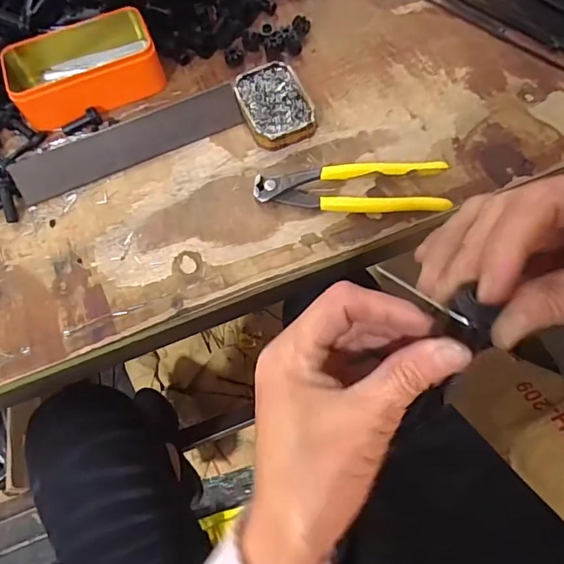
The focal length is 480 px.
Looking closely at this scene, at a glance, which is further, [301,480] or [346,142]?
[346,142]

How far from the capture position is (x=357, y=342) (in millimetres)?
253

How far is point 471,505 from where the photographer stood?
38.5 cm

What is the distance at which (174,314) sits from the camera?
392 millimetres

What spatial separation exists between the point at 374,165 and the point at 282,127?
0.093 m

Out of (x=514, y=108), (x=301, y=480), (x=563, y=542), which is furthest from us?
(x=514, y=108)

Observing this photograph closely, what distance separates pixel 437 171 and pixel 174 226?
236 mm

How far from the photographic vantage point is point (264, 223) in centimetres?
41.9

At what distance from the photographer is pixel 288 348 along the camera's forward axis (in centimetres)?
21.7

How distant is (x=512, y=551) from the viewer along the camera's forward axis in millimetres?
377

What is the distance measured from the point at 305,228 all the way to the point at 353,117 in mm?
129

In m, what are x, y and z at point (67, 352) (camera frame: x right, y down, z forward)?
(-0.173, 0.057, 0.384)

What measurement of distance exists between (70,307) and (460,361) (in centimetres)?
32.0

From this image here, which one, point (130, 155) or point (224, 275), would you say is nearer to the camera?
point (224, 275)

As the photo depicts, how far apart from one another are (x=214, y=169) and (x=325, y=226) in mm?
122

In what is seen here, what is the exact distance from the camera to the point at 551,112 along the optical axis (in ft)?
1.428

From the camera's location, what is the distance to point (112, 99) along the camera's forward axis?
0.477m

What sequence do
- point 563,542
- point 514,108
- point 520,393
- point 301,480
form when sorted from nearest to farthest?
1. point 301,480
2. point 563,542
3. point 514,108
4. point 520,393

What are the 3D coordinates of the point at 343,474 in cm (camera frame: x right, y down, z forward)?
(2.6, 8.1, 20.2)

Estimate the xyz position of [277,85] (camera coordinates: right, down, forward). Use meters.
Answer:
(-0.004, -0.189, 0.460)

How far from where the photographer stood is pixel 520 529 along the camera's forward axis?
38.3cm

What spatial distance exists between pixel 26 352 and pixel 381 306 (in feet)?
1.015
